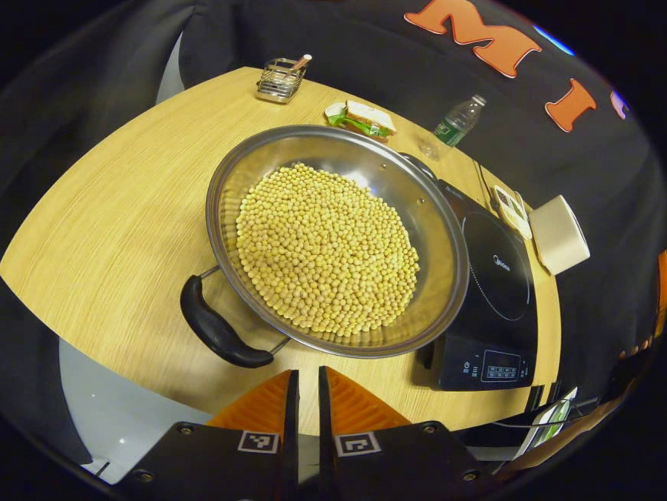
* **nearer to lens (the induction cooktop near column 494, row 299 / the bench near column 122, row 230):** bench
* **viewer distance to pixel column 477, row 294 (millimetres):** 260
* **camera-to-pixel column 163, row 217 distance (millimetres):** 202
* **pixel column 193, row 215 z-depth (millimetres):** 216
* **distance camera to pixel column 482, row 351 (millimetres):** 225
